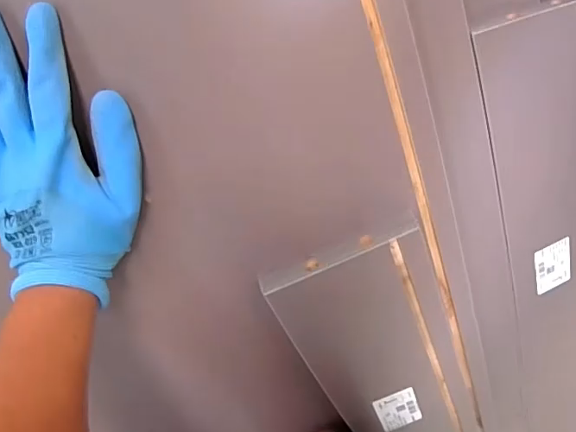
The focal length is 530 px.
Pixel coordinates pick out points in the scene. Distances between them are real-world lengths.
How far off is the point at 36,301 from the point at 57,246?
0.113ft

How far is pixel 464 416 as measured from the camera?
1.731 ft

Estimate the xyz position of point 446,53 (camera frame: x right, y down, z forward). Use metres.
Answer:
(0.104, -0.110, 0.332)

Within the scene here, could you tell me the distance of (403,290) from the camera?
0.399 meters

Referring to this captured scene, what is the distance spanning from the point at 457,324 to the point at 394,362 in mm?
71

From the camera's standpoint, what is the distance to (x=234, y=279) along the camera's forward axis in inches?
15.26

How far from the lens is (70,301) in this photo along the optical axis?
11.09 inches

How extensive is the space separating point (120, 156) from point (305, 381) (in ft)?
0.822

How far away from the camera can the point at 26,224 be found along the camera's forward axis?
28.9 cm

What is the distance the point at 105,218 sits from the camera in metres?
0.299

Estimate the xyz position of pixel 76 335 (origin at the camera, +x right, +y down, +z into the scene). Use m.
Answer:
(-0.117, 0.064, 0.268)

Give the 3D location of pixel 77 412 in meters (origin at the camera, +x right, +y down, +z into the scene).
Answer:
(-0.111, 0.099, 0.244)

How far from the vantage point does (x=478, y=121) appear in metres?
0.370

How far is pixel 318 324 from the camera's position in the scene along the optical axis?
0.402 meters

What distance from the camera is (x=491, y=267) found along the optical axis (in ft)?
1.465
